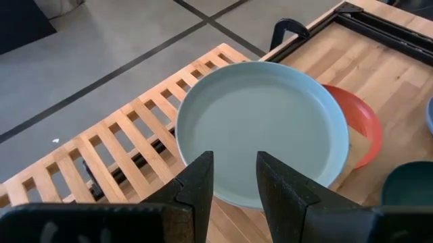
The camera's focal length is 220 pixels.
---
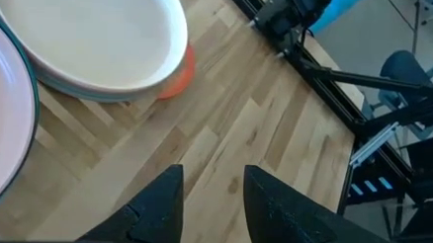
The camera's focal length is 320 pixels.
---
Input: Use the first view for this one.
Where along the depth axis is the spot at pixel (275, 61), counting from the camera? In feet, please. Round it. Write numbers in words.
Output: two feet
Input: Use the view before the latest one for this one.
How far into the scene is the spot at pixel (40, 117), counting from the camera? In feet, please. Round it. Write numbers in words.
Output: five feet
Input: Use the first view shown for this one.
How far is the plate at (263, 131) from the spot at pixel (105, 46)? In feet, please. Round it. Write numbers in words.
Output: seven feet
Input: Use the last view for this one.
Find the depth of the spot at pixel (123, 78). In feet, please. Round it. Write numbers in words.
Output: one foot
